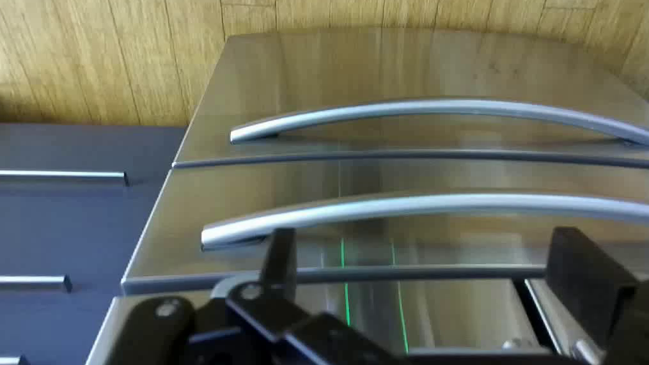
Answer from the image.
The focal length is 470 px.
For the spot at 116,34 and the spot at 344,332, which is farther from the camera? the spot at 116,34
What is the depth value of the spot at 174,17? 118 cm
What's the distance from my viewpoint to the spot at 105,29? 119 cm
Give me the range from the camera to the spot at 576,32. 124 cm
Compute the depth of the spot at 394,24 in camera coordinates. 121 cm
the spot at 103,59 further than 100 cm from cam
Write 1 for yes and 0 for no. 1
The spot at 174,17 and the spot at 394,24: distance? 55 cm
